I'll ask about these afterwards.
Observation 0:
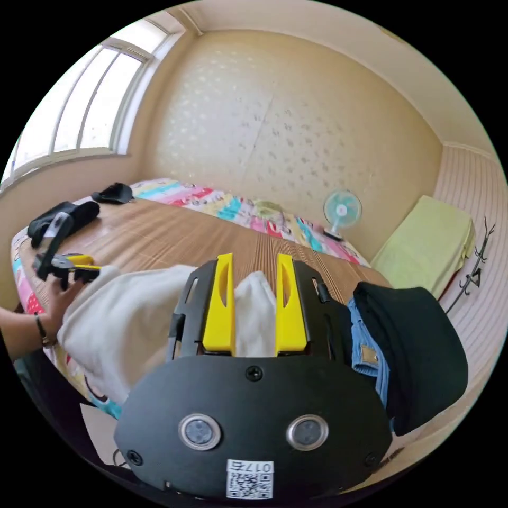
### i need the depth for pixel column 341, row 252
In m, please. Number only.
1.29

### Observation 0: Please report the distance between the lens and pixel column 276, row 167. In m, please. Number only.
1.60

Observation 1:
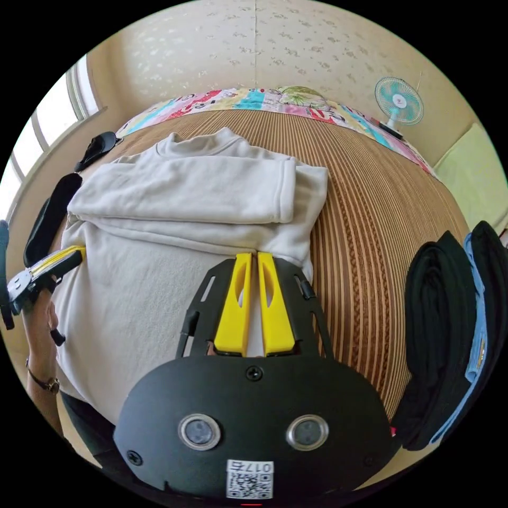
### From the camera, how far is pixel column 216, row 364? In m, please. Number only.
0.05

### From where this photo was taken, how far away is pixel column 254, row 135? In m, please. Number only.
0.33

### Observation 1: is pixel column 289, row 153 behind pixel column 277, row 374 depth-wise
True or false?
true

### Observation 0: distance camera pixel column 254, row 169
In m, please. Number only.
1.62

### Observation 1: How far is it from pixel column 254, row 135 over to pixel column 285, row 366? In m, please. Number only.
0.47

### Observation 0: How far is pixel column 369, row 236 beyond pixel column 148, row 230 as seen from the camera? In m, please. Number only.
1.28

